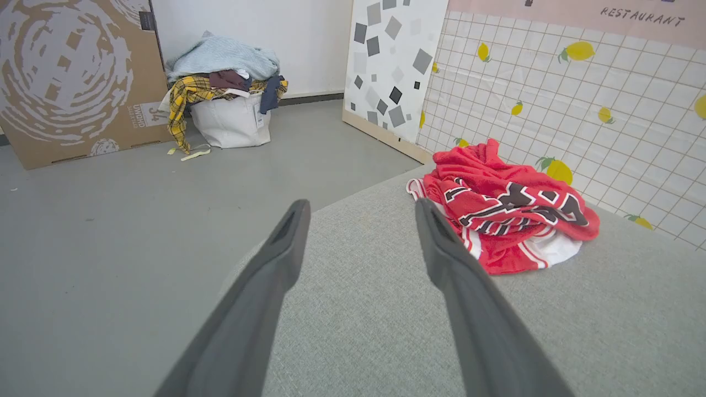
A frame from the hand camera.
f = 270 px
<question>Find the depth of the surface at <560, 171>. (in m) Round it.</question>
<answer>0.85m.</answer>
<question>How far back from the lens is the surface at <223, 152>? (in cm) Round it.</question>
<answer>The camera is 123cm from the surface at <223, 152>.</answer>
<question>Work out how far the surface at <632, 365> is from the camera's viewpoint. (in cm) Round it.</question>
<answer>20cm or so.</answer>
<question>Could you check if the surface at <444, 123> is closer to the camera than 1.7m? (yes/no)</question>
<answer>yes</answer>
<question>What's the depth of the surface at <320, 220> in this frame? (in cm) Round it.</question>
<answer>Its depth is about 35cm.</answer>
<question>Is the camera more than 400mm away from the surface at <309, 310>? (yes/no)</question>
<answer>no</answer>
